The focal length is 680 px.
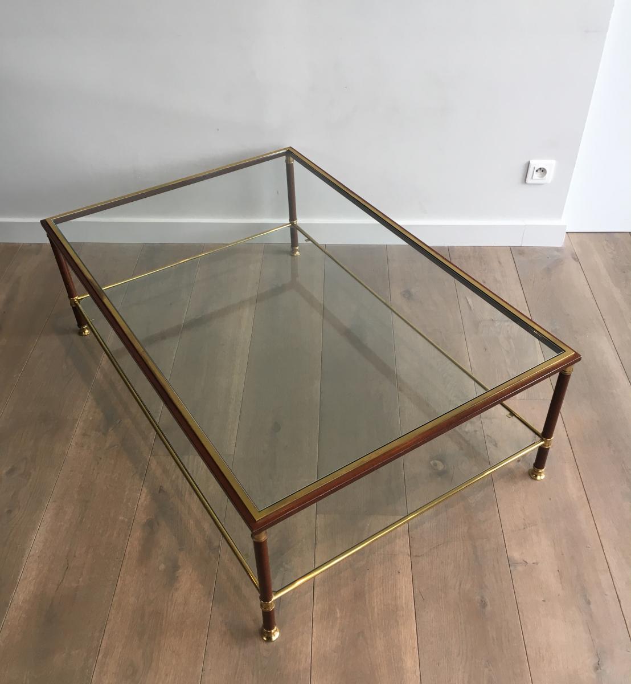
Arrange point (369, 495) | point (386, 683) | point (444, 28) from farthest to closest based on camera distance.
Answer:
point (444, 28) → point (369, 495) → point (386, 683)

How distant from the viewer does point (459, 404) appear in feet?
4.46

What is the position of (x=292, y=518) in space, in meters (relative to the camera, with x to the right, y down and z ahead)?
(-0.05, 0.40, 1.52)

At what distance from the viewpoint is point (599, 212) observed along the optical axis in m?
2.42

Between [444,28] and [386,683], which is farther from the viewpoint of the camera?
[444,28]

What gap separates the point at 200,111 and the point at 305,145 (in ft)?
1.14

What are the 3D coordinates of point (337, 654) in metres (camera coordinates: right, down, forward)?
(0.04, 0.63, 1.38)

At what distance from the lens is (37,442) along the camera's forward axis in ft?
5.88

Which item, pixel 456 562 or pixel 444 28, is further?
pixel 444 28

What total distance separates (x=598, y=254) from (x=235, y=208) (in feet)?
4.18

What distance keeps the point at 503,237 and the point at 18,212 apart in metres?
1.72

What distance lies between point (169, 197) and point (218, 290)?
43 centimetres

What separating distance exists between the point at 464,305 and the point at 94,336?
1.15 metres

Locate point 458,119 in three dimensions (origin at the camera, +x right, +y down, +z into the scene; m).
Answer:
(0.45, -0.70, 2.13)

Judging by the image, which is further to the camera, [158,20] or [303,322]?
[158,20]

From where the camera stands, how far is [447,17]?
6.33 feet

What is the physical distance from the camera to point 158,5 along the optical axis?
76.0 inches

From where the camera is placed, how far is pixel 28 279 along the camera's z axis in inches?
91.9

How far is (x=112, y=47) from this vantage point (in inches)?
79.4

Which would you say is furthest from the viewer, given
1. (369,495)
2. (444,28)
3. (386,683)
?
(444,28)

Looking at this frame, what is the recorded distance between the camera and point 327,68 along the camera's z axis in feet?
6.66

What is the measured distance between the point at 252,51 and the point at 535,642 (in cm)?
172

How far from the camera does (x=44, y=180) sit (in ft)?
7.63
